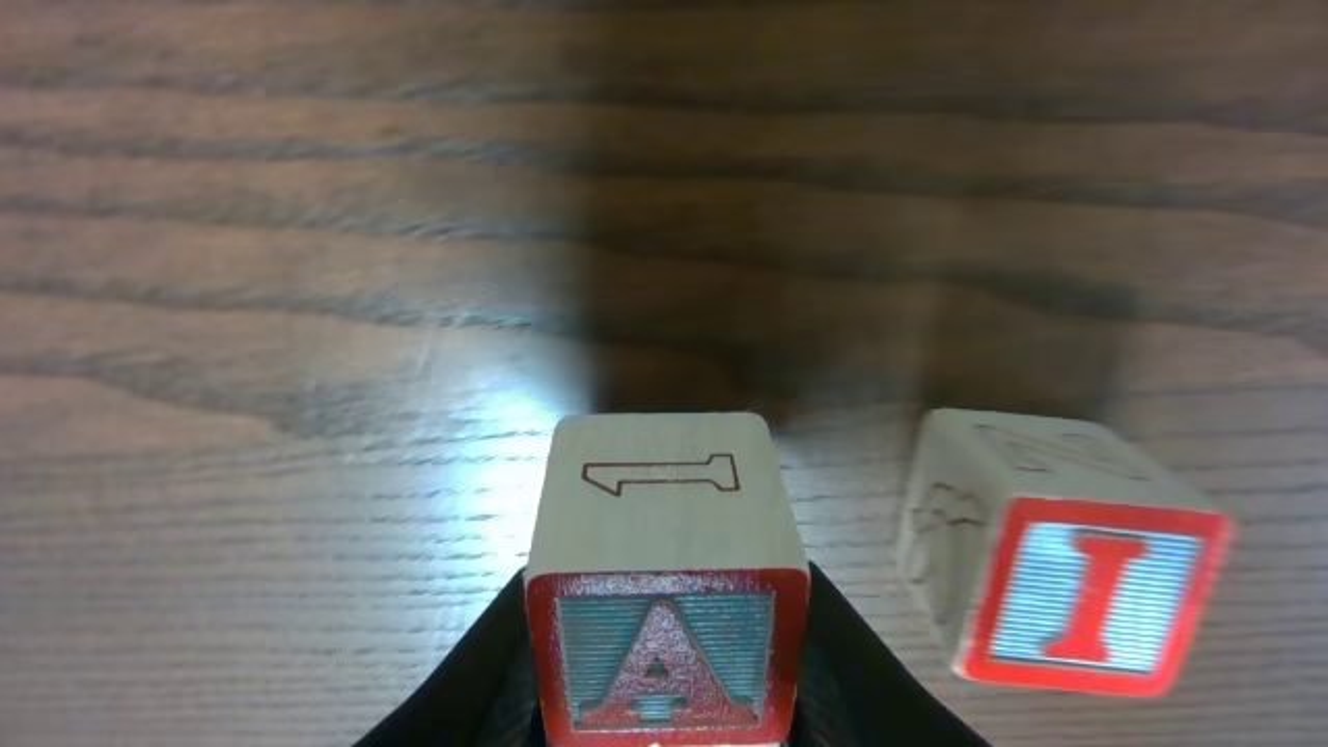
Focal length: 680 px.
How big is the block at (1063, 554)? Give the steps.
True size: about 4.1 cm
Edges: (1051, 687), (1077, 422)
Size in pixels = sqrt((1077 - 1051)^2 + (687 - 422)^2) = 266 px
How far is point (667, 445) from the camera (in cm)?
9.1
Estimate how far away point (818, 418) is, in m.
0.115
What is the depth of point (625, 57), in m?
0.099
